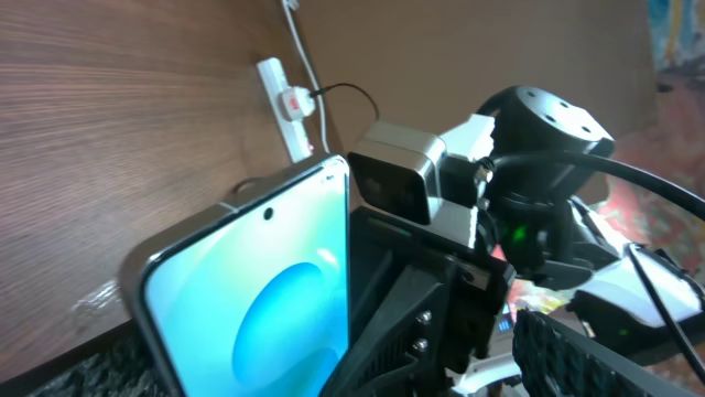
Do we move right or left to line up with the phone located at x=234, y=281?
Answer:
Confirmed: left.
